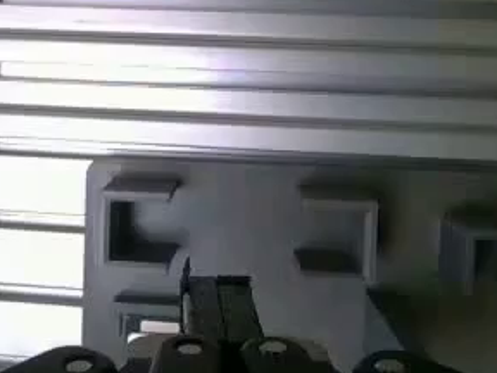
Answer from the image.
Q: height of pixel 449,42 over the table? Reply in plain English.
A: Measured up from the table, pixel 449,42 is at 0.0 centimetres.
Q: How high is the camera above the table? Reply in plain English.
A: The lens's height over the table is 35.3 centimetres.
